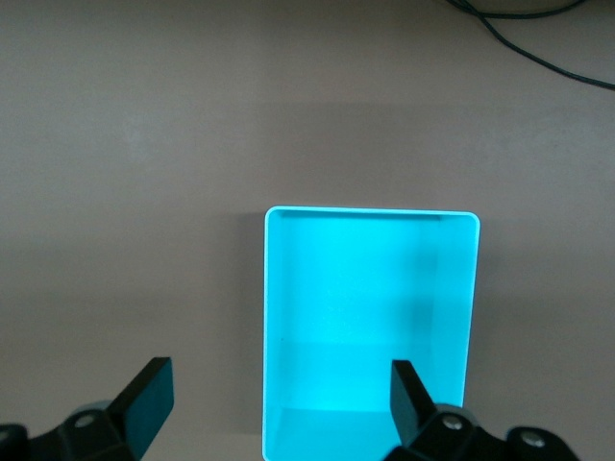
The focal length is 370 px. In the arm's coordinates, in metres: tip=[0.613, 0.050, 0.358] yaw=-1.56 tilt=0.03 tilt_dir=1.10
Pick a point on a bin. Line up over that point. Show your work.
Bin: at (370, 318)
Spot straight below the gripper: (305, 248)
Offset right in the image ≈ 0.092 m
Offset up in the image ≈ -0.103 m
Image right, in the arm's axes = (cos(yaw), sin(yaw)) = (cos(-1.56), sin(-1.56)) = (0.011, -1.000)
Image up, in the arm's axes = (-sin(yaw), cos(yaw)) = (1.000, 0.011)
Move = offset right × image right + offset up × image up = 0.092 × (0.011, -1.000) + (-0.103) × (1.000, 0.011) = (-0.102, -0.093) m
Target = tip + move = (0.613, 0.050) + (-0.102, -0.093) = (0.511, -0.043) m
Distance to move = √((-0.102)² + (-0.093)²) = 0.138 m
Already lined up (within 0.02 m)? 0.138 ≥ 0.02, so no
